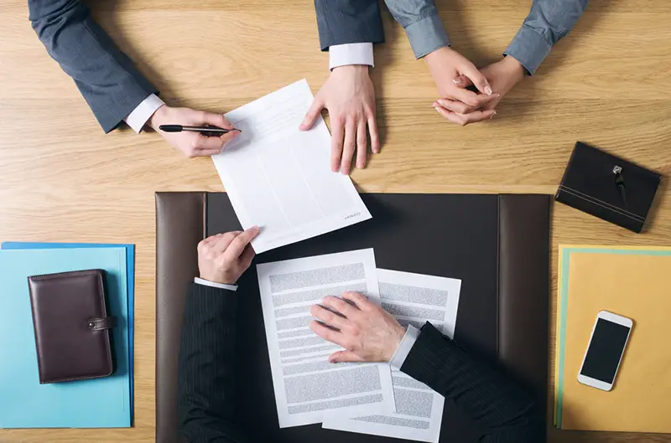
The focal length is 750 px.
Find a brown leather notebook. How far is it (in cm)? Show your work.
Location: (70, 326)
Endpoints: (65, 272), (77, 379)
Size in pixels = √((77 - 65)² + (379 - 272)²) = 108 px
Physical size ≈ 19.3 cm
Distance = focal length · physical size / size in pixels = 750 · 19.3 / 108 = 134.0 cm
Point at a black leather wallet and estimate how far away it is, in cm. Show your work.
Location: (608, 187)
Endpoints: (566, 169), (651, 205)
Size in pixels = √((651 - 566)² + (205 - 169)²) = 92 px
Physical size ≈ 16.4 cm
Distance = focal length · physical size / size in pixels = 750 · 16.4 / 92 = 133.7 cm
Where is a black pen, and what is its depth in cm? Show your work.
Location: (197, 130)
Endpoints: (158, 127), (241, 131)
Size in pixels = √((241 - 158)² + (131 - 127)²) = 83 px
Physical size ≈ 14.4 cm
Distance = focal length · physical size / size in pixels = 750 · 14.4 / 83 = 130.1 cm
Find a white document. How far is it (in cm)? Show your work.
Location: (309, 349)
Endpoints: (305, 259), (330, 414)
Size in pixels = √((330 - 305)² + (414 - 259)²) = 157 px
Physical size ≈ 28.3 cm
Distance = focal length · physical size / size in pixels = 750 · 28.3 / 157 = 135.2 cm
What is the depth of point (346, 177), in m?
1.335
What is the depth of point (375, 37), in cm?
132.2
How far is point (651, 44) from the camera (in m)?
1.345
